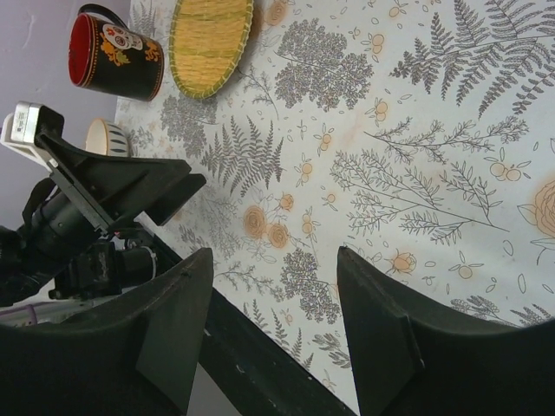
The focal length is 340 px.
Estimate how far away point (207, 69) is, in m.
0.449
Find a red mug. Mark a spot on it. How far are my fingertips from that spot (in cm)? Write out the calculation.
Where the fingertips would meet: at (274, 255), depth ≈ 14.9 cm
Red mug: at (116, 61), depth ≈ 49.8 cm
Forward = object depth - fingertip depth = 49.8 - 14.9 = 34.9 cm
Right of the fingertips ≈ -23.7 cm
Down from the fingertips ≈ -24.2 cm
Distance = √(forward² + right² + down²) = √(34.9² + (-23.7)² + (-24.2)²) = 48.6 cm
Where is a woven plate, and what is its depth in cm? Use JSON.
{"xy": [209, 35], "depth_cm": 45.1}
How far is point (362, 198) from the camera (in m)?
0.308
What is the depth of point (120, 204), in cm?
29.8
